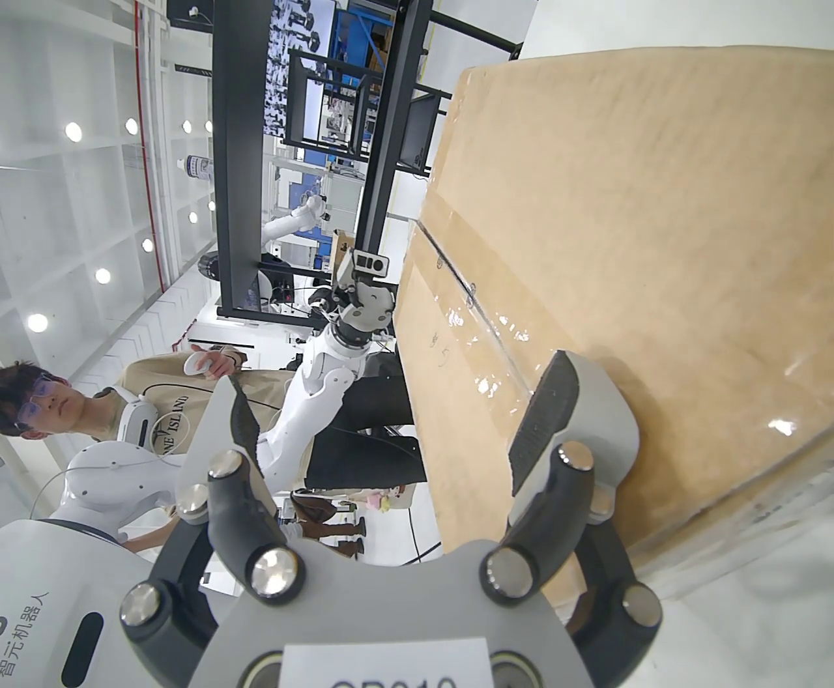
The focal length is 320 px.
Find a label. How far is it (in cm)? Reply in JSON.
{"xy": [435, 662], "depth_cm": 4.6}
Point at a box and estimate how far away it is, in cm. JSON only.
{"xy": [635, 211], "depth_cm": 9.3}
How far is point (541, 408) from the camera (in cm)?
8.9
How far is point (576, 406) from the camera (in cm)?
7.9
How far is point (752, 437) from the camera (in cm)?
6.0
